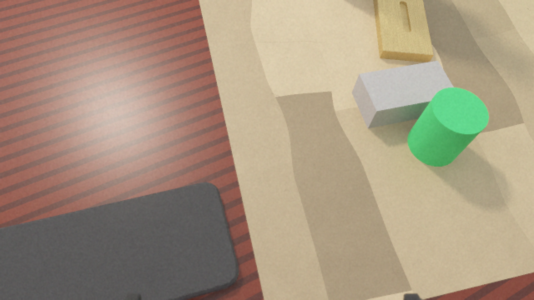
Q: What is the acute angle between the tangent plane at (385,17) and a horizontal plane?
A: Approx. 0°
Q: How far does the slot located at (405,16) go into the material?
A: Approx. 0.003 meters
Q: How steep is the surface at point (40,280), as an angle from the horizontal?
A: Approx. 0°
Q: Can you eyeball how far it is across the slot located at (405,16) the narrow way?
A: Approx. 0.007 meters
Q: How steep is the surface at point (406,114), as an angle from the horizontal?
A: Approx. 90°
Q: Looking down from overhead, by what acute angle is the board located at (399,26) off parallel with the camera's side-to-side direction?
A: Approx. 87°
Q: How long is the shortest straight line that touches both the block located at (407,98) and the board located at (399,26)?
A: Approx. 0.021 meters
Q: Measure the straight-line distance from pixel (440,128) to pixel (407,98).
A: Approx. 0.046 meters
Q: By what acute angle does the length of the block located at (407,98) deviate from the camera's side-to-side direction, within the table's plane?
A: Approx. 15°
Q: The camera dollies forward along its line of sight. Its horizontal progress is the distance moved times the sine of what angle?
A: Approx. 30°
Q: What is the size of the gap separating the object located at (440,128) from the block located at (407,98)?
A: Approx. 0.006 meters
